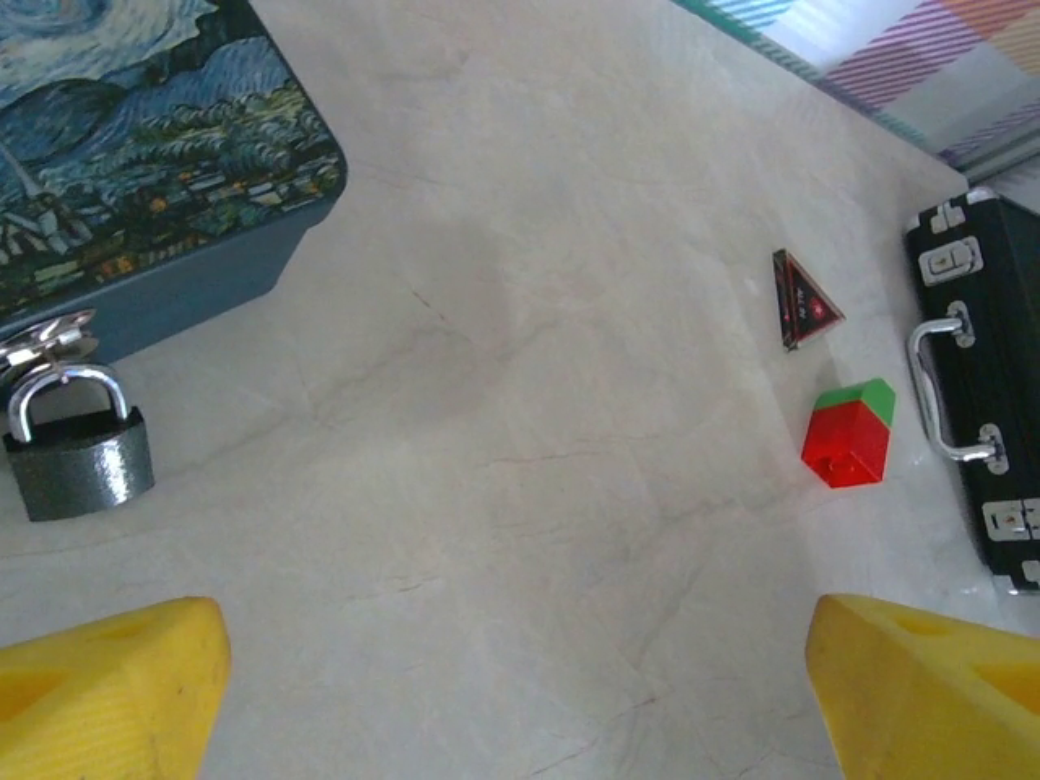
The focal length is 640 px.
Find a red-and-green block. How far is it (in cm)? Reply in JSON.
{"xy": [847, 437], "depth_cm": 36.1}
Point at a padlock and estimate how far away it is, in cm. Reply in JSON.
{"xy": [82, 463], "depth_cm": 17.0}
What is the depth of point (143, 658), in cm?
7.2
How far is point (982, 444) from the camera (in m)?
0.456
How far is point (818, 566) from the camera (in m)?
0.364
